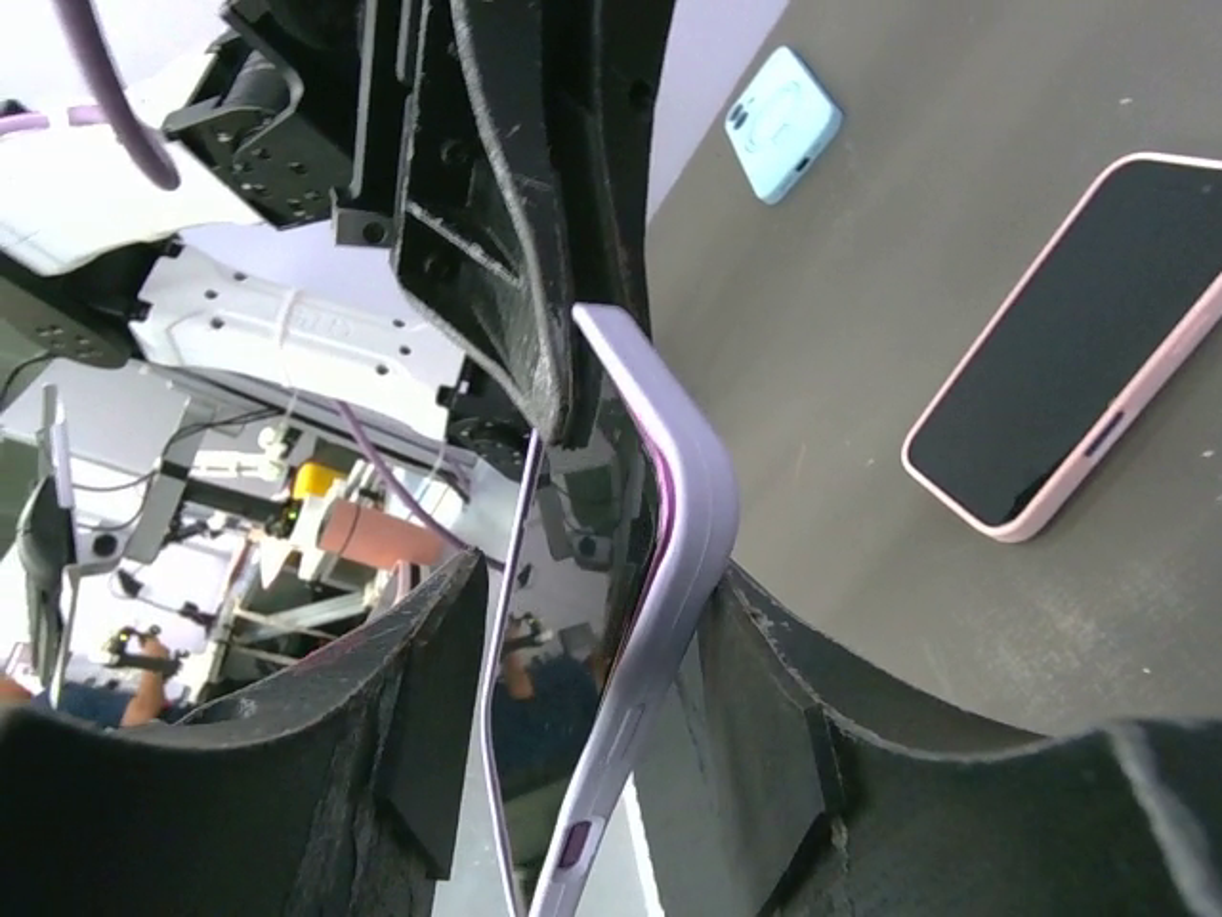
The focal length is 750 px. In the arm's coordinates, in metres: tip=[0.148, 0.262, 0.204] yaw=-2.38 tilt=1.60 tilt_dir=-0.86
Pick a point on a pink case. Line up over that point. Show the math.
Pink case: pixel (1203, 316)
Going straight down, the gripper lands at: (595, 567)
Error right in the picture ~ 0.098 m
Error up in the picture ~ 0.117 m
Picture right, in the arm's axes = (cos(yaw), sin(yaw)) = (cos(-2.38), sin(-2.38)) = (-0.724, -0.690)
Picture up, in the arm's axes = (-sin(yaw), cos(yaw)) = (0.690, -0.724)
Move = error right * picture right + error up * picture up = 0.098 * (-0.724, -0.690) + 0.117 * (0.690, -0.724) = (0.010, -0.152) m
Target = tip + move = (0.148, 0.262) + (0.010, -0.152) = (0.158, 0.110) m
Distance to move = sqrt(0.010**2 + (-0.152)**2) = 0.152 m
Already lined up (within 0.02 m)? 0.152 >= 0.02, so no
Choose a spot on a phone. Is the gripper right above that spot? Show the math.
Phone: pixel (1117, 297)
Going straight down, the gripper lands at: (595, 567)
Error right in the picture ~ 0.083 m
Error up in the picture ~ 0.143 m
Picture right, in the arm's axes = (cos(yaw), sin(yaw)) = (cos(-2.38), sin(-2.38)) = (-0.724, -0.690)
Picture up, in the arm's axes = (-sin(yaw), cos(yaw)) = (0.690, -0.724)
Move = error right * picture right + error up * picture up = 0.083 * (-0.724, -0.690) + 0.143 * (0.690, -0.724) = (0.039, -0.161) m
Target = tip + move = (0.148, 0.262) + (0.039, -0.161) = (0.187, 0.101) m
Distance to move = sqrt(0.039**2 + (-0.161)**2) = 0.166 m
Lined up (within 0.02 m)? 0.166 >= 0.02, so no
